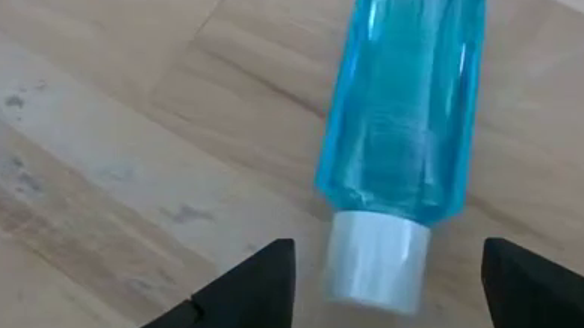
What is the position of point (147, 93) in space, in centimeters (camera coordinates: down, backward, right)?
(-2.1, -14.6, -4.2)

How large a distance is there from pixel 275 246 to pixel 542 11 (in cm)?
10.7

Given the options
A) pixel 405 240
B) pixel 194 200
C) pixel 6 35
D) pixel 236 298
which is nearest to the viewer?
pixel 236 298

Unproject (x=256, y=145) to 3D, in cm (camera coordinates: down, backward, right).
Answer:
(-0.5, -13.6, -1.0)

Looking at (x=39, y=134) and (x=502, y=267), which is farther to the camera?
(x=39, y=134)

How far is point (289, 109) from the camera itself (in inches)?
5.43

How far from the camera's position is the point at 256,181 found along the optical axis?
0.132m

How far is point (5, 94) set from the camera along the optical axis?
152 millimetres

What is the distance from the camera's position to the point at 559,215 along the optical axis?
11.7 cm

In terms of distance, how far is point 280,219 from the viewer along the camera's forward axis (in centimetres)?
12.8

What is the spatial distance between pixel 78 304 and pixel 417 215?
0.289 feet

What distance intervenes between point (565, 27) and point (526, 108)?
3.0 centimetres

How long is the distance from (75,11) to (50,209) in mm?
64

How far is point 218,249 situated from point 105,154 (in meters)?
0.044

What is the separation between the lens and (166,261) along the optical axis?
0.128 metres

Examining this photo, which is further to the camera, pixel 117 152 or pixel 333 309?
pixel 117 152

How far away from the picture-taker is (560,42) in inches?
5.26

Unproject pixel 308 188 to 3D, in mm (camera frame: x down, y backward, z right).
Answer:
(7, -129, 5)

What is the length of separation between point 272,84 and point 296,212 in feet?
0.128

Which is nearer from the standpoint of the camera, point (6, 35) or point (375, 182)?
point (375, 182)

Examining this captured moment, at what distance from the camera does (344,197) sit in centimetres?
11.1

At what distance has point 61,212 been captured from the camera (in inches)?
5.39

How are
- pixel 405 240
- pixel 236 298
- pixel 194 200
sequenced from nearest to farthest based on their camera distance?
pixel 236 298 → pixel 405 240 → pixel 194 200
